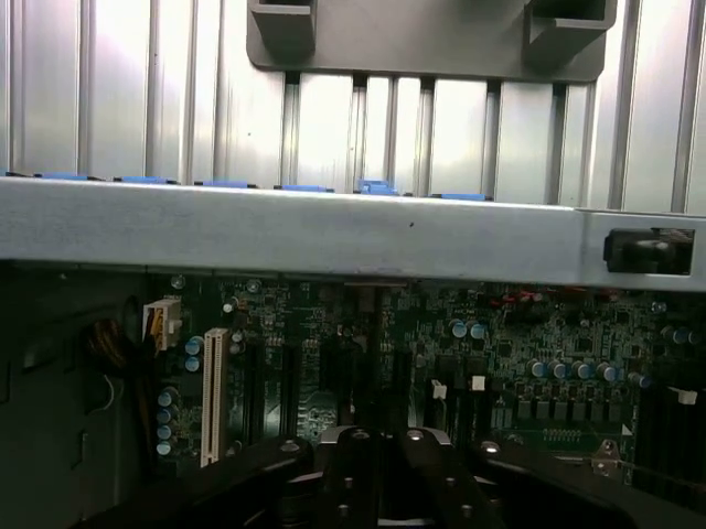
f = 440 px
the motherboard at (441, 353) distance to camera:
24 cm
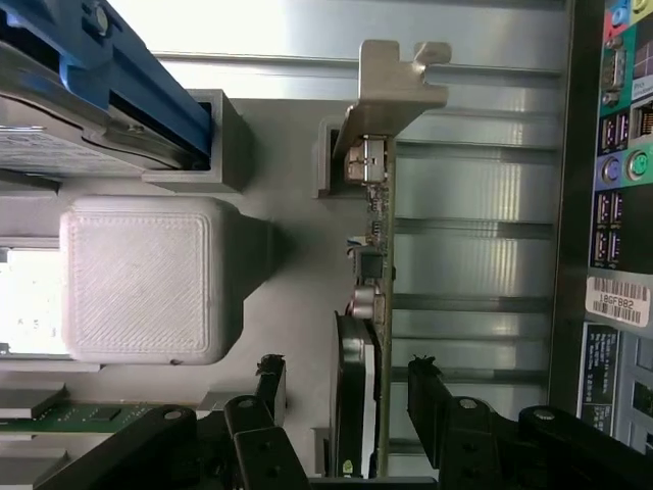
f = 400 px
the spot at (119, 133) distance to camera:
11 cm
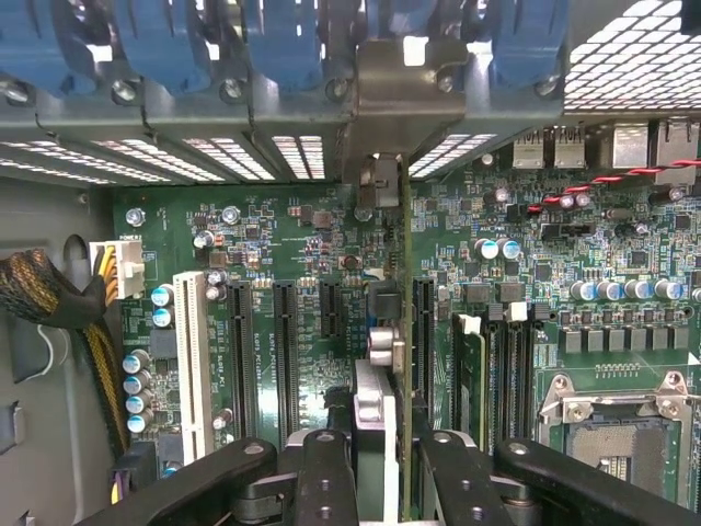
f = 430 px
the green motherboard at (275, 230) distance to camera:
19 cm
